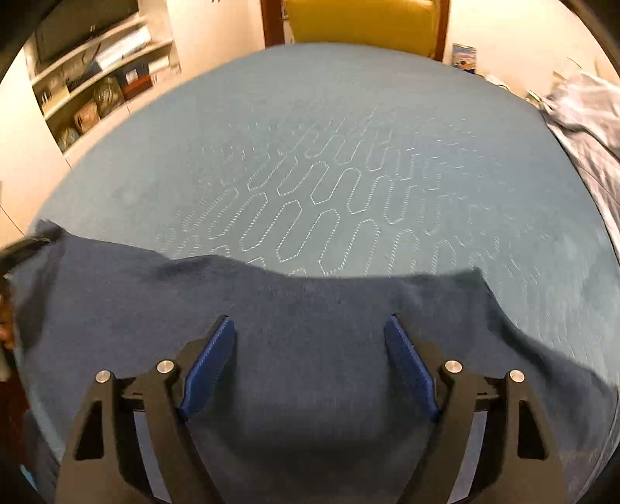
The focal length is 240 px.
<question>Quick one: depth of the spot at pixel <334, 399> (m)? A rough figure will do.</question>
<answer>0.12 m</answer>
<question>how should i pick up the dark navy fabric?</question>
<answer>pinch it gently by its top edge and lift slowly so it doesn't bunch up.</answer>
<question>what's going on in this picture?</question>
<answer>a gripper is held over a dark navy cloth lying on a blue-grey stitched surface, with shelves on the left and something yellow at the back.</answer>
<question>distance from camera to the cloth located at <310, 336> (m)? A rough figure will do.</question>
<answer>0.14 m</answer>
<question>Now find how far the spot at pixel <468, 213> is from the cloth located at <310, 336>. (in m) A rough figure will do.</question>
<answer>0.20 m</answer>
